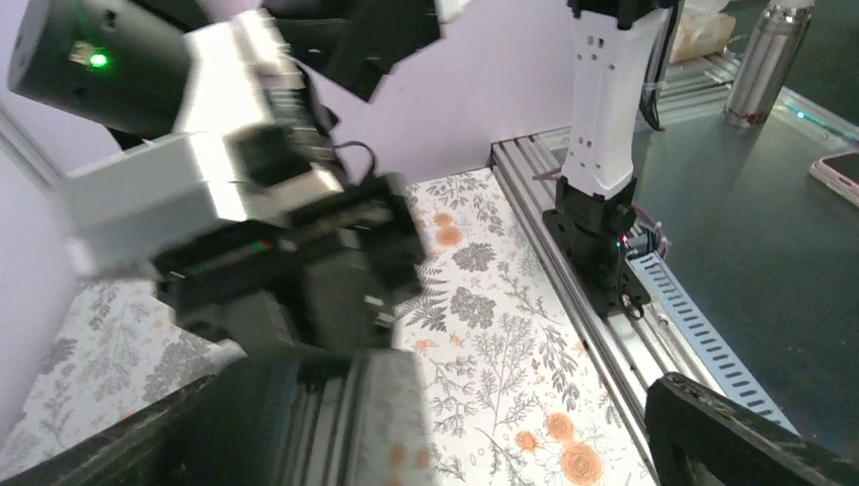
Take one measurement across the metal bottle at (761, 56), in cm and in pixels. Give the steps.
Actual size ≈ 7.0 cm
Edge pixels: (746, 50), (788, 69)
Apparent size = sqrt((788 - 746)^2 + (69 - 50)^2) = 46 px
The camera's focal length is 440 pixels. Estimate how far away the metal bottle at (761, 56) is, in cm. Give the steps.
Depth = focal length * actual size / apparent size = 440 * 7.0 / 46 = 67.0 cm
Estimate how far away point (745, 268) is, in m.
0.567
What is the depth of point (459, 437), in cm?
46.6
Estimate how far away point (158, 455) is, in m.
0.071
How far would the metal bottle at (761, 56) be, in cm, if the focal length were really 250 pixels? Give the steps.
Depth = focal length * actual size / apparent size = 250 * 7.0 / 46 = 38.0 cm
